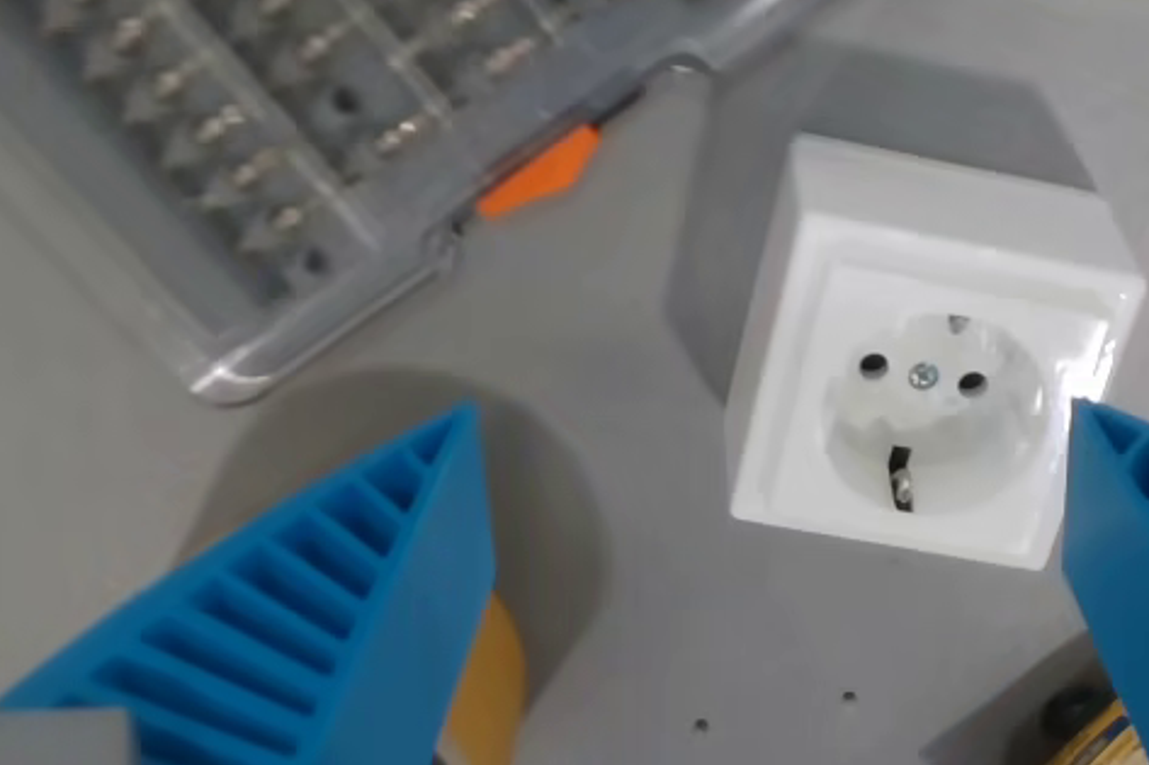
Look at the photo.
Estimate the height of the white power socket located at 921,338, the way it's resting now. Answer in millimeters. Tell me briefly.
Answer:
The white power socket located at 921,338 stands 51 millimeters high.
